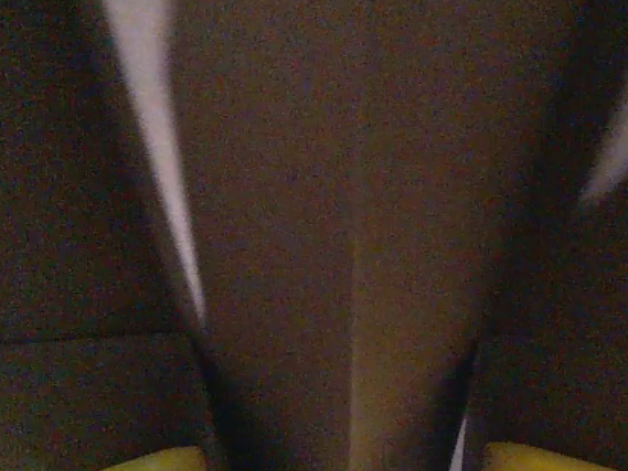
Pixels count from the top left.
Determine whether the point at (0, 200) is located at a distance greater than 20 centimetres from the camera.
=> No
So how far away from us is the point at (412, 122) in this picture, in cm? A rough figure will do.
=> 6 centimetres
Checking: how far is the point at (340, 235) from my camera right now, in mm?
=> 66 millimetres
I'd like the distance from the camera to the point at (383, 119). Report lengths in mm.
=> 60 millimetres
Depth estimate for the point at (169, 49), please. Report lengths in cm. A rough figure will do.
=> 7 centimetres
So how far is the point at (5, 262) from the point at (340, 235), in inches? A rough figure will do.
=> 2 inches
